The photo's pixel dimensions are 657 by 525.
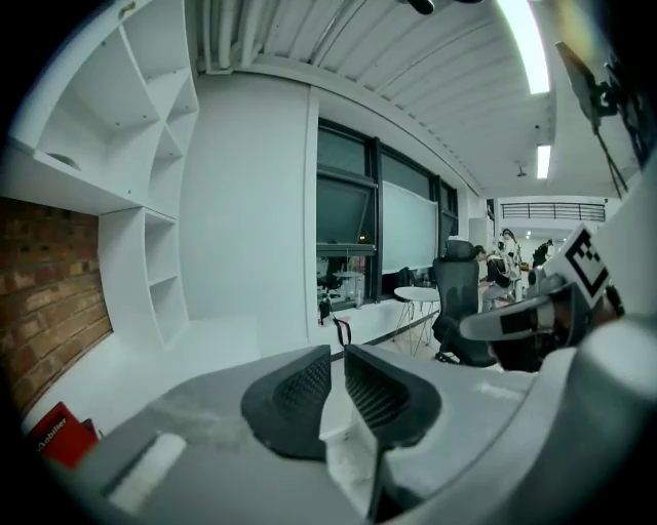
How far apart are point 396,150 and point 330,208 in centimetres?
141.4

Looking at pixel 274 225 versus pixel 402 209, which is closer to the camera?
pixel 274 225

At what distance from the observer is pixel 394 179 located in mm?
1880

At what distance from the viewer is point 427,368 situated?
6.1 centimetres

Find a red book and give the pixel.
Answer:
[56, 437]

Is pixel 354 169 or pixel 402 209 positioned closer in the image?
pixel 354 169

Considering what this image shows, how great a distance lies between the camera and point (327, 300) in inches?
56.21

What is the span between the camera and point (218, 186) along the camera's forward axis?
0.796 m

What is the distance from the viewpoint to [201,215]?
77.5 centimetres

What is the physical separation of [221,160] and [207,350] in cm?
110.1

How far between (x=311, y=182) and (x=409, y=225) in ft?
5.235

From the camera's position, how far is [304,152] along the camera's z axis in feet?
3.410

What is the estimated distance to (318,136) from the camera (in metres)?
1.379

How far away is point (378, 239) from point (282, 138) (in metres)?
1.381

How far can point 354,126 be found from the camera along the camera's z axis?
1.429 m

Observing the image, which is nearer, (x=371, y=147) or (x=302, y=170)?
(x=302, y=170)

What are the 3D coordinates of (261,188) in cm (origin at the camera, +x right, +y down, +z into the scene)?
(-48.1, -53.7, 93.4)

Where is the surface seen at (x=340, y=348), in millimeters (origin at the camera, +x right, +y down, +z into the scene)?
(79, 781, 1386)
